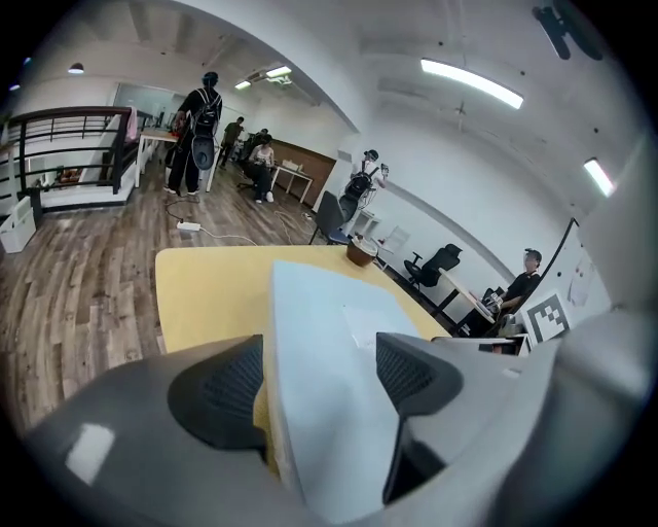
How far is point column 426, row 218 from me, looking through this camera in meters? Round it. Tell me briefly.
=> Approximately 2.6 m.
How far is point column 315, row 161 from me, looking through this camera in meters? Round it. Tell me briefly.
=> Approximately 4.0 m.
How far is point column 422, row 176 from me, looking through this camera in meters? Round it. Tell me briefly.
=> Approximately 2.5 m.
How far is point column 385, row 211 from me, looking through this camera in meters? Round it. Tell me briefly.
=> Approximately 3.1 m.
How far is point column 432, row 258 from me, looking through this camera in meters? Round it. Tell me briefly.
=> Approximately 2.6 m.
